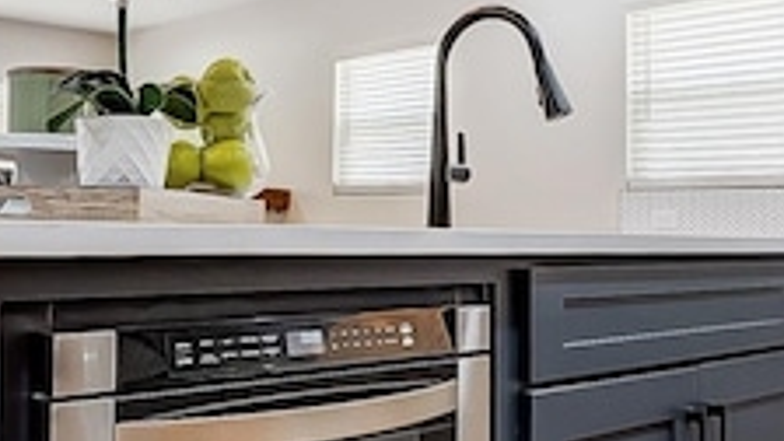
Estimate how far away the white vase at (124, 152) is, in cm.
145.1
